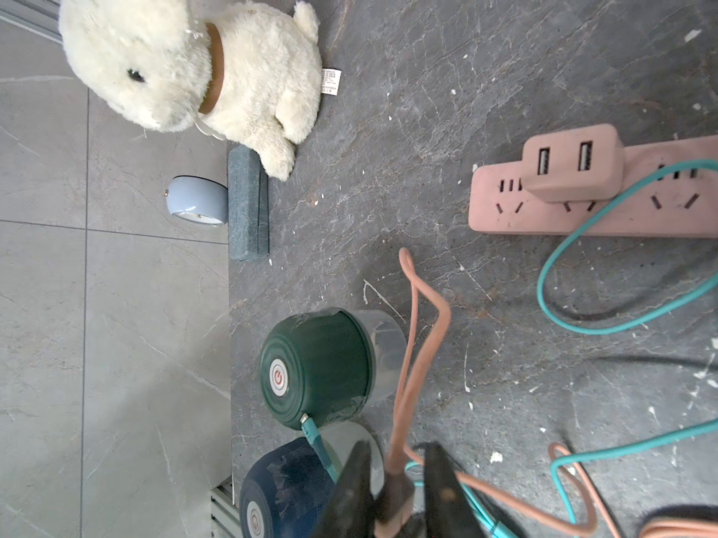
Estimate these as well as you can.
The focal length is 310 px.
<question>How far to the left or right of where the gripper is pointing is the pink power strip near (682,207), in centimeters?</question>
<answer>14.1 to the right</answer>
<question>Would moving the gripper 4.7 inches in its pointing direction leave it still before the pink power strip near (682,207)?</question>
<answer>No.</answer>
